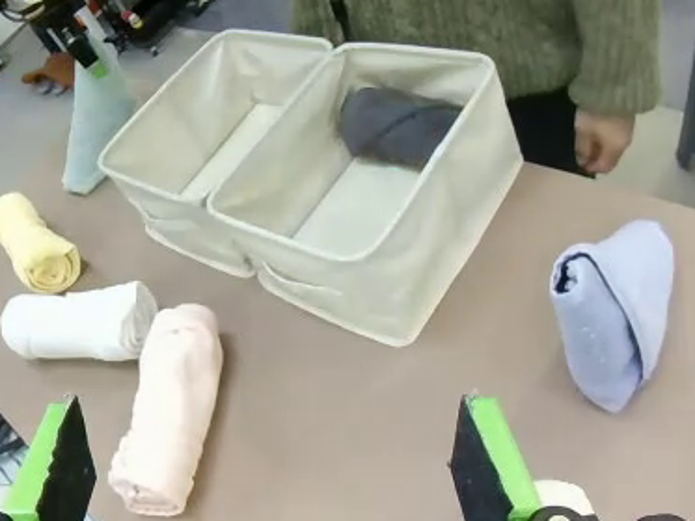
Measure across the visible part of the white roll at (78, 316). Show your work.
True size ≈ 8.1 cm
Endpoints: (76, 292), (83, 357)
Size in pixels = √((83 − 76)² + (357 − 292)²) = 65 px
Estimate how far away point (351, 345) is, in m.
0.687
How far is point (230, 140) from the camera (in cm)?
99.3
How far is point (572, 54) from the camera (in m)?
0.718
